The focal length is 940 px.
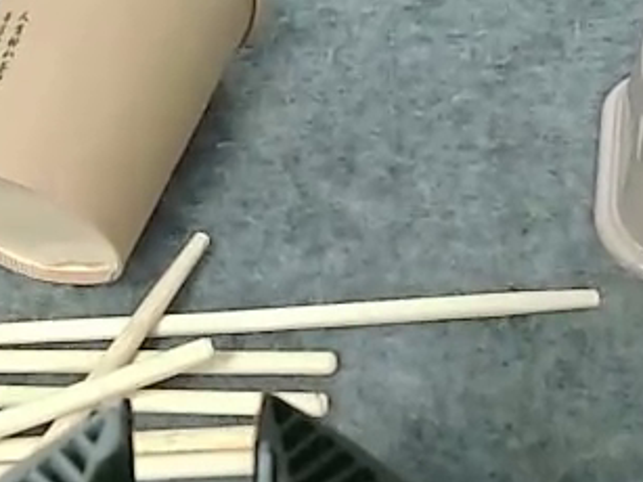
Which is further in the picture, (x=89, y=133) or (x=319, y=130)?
(x=319, y=130)

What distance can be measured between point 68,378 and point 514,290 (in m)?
0.106

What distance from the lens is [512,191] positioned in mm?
242

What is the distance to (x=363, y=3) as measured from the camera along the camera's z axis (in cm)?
28.3

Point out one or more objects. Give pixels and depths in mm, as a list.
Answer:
- scattered wooden chopsticks (197, 321): 219 mm

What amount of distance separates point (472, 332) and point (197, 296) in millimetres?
65

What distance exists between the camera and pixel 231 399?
0.207m

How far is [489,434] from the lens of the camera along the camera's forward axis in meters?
0.205

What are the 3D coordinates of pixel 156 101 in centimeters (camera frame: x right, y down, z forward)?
(-3.7, -3.1, 21.1)

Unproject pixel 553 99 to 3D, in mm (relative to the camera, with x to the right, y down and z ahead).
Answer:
(61, -37, 259)

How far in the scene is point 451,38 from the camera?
27.3 cm

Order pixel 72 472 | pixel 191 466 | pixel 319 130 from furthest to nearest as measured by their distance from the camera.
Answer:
pixel 319 130
pixel 191 466
pixel 72 472

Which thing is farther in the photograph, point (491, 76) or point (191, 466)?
point (491, 76)

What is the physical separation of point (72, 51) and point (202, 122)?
0.060 m

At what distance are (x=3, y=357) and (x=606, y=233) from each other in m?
0.145

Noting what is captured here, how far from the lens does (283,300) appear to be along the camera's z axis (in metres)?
0.226

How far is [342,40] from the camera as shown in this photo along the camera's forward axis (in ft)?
0.899

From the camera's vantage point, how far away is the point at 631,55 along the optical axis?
266 mm
